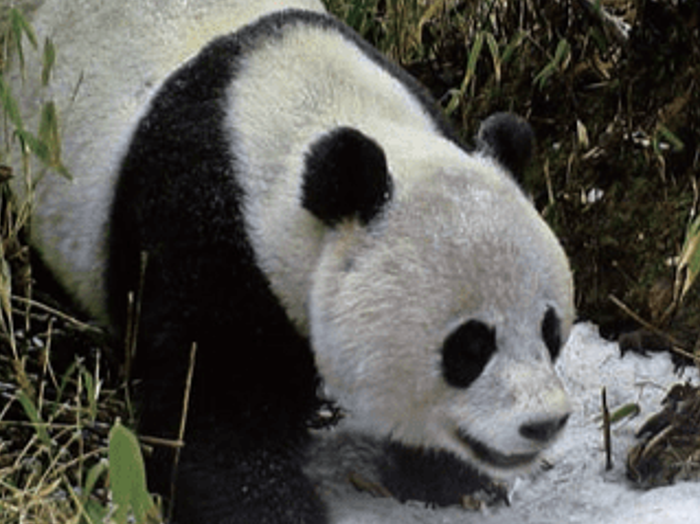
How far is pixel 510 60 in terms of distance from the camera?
4.27 meters

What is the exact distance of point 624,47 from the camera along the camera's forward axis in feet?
13.2

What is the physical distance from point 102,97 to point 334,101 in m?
0.55

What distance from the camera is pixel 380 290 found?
285 centimetres

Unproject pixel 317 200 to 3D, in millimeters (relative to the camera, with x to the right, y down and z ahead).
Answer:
(-64, -119, 2875)

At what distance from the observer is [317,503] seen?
300 cm

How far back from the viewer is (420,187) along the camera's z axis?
2937mm

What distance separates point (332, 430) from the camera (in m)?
3.64

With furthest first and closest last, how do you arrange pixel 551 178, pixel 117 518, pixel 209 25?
pixel 551 178 > pixel 209 25 > pixel 117 518

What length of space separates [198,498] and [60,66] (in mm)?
1096

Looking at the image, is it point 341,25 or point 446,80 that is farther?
point 446,80

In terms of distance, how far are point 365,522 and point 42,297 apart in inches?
34.0

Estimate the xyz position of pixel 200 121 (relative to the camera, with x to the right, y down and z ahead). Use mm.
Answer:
(-310, -292, 3086)

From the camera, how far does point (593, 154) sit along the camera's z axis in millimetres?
3958

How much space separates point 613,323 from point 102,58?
55.3 inches

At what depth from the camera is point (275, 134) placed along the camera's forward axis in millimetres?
3065

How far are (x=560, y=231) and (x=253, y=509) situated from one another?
1.31m

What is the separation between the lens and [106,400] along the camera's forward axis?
125 inches

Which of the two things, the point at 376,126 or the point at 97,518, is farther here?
the point at 376,126

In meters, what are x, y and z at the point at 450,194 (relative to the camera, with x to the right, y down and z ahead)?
(0.20, -0.13, 2.93)

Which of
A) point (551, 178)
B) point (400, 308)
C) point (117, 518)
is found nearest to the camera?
point (117, 518)

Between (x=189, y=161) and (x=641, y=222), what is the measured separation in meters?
1.30
